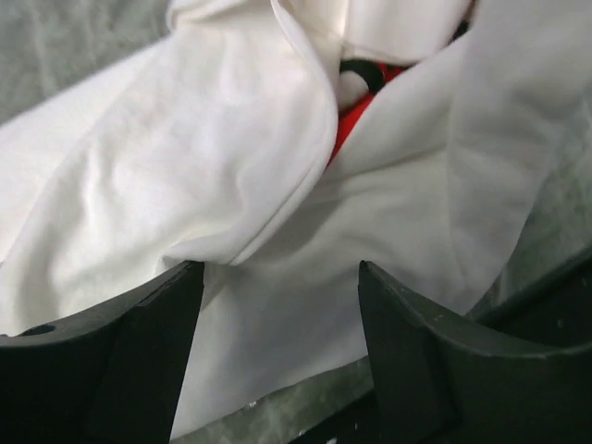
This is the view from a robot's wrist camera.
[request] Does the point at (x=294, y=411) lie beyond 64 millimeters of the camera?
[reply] yes
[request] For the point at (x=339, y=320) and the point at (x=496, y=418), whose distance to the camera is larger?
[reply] It would be the point at (x=339, y=320).
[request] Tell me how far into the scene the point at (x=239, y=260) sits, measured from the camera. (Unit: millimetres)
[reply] Close to 129 millimeters.
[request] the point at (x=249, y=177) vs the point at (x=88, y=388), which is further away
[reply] It's the point at (x=249, y=177).
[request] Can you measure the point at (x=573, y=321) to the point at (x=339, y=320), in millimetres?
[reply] roughly 91 millimeters
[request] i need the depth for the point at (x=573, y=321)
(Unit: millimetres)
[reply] About 140 millimeters from the camera.
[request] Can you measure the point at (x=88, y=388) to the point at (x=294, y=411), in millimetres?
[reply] Best guess: 109 millimeters.
